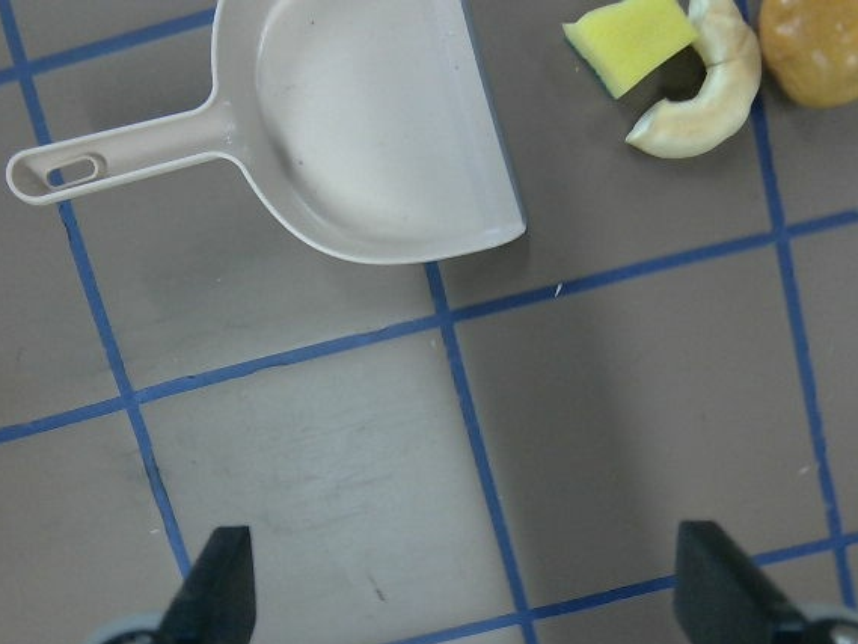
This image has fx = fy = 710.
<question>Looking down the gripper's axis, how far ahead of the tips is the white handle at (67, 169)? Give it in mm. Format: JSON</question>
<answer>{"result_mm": 317}</answer>
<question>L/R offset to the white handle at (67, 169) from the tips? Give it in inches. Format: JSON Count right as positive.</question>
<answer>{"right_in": -9.5}</answer>
